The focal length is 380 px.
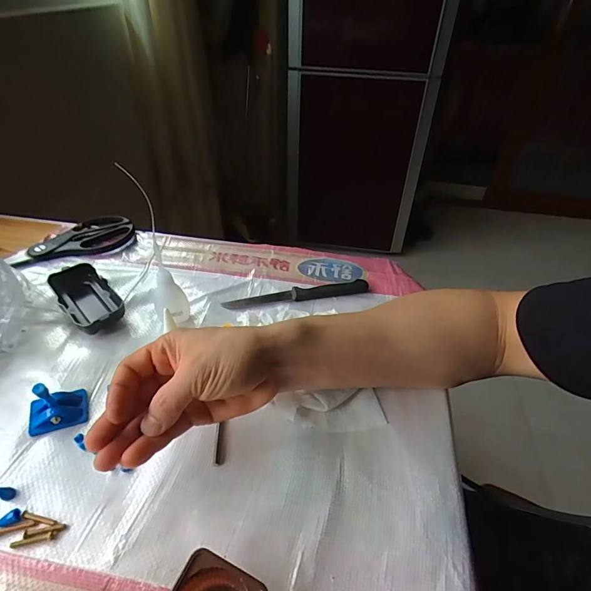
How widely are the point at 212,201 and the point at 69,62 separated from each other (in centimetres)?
73.3

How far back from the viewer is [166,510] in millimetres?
282

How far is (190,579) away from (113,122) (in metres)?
1.45

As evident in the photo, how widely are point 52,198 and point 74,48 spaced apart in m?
0.50

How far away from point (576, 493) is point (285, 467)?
1180 mm

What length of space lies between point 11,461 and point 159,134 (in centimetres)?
140.0

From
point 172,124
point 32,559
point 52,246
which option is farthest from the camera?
point 172,124

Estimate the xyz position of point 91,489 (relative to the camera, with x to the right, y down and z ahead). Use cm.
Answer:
(-15.7, 14.9, 29.3)

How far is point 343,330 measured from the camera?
319 millimetres

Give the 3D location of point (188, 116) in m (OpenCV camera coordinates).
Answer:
(-0.422, -0.703, 1.497)

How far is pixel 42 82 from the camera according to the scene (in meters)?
1.10

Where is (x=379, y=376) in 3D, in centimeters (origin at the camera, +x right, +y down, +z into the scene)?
(7.3, 7.0, 33.0)

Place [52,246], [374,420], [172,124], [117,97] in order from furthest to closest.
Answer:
1. [172,124]
2. [117,97]
3. [52,246]
4. [374,420]

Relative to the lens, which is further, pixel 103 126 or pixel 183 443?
pixel 103 126

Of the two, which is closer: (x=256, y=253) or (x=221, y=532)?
(x=221, y=532)

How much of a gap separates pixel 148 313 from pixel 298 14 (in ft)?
4.27

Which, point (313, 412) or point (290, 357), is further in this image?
point (313, 412)

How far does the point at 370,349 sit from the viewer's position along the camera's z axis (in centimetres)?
31.5

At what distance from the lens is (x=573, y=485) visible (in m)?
1.07

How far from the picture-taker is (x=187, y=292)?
1.548ft

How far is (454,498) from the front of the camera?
292mm

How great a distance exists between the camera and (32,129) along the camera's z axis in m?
1.17

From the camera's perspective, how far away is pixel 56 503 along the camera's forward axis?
11.23 inches
